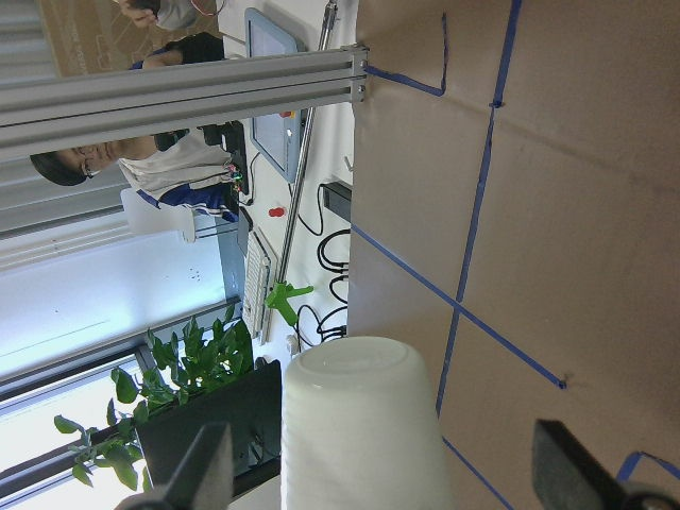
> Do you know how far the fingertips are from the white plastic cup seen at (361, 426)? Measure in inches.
0.5 inches
